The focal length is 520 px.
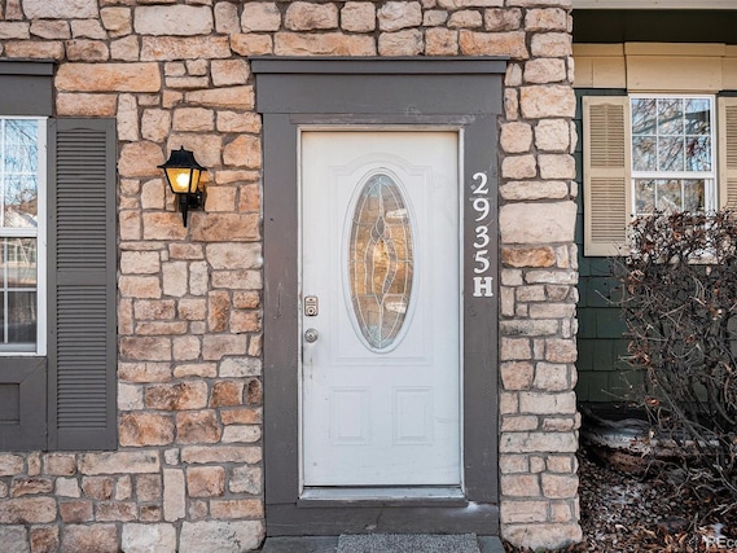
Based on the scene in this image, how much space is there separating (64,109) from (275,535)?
265cm

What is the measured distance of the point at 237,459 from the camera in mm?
2878

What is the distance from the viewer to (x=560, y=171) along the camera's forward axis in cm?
286

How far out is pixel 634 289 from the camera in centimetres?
298

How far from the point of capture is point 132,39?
9.54ft

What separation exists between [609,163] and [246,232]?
2884 mm

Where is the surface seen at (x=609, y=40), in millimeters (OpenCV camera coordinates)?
(1911, -1869, 4063)

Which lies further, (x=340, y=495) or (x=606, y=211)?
(x=606, y=211)

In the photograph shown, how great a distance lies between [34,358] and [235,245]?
1.27m

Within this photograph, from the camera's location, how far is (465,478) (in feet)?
9.46

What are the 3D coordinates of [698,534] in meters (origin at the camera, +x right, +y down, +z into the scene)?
(1.80, 1.41, 2.79)

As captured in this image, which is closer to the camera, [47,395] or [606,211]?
[47,395]

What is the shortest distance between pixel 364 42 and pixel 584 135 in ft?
6.87

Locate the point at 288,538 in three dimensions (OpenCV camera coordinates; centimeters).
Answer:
(-44, 144, 285)

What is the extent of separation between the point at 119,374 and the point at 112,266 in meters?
0.61

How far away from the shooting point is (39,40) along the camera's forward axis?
9.50 feet

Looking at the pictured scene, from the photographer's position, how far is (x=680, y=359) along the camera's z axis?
9.59 ft

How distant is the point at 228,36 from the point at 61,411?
2.29 m

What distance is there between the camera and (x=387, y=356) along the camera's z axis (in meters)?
2.98

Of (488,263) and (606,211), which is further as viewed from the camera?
(606,211)

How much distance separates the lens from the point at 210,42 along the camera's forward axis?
2901mm
